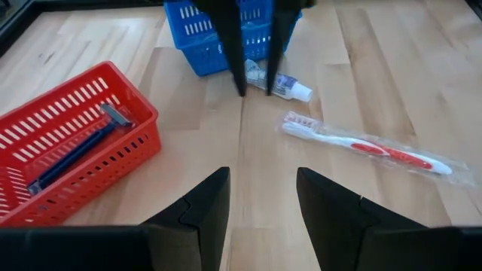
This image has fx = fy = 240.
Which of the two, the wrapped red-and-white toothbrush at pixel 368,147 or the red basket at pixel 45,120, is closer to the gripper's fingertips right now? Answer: wrapped red-and-white toothbrush
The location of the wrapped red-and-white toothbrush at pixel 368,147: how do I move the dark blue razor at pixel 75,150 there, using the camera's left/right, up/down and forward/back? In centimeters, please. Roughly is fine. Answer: 30 to the right, 0 up and 2 back
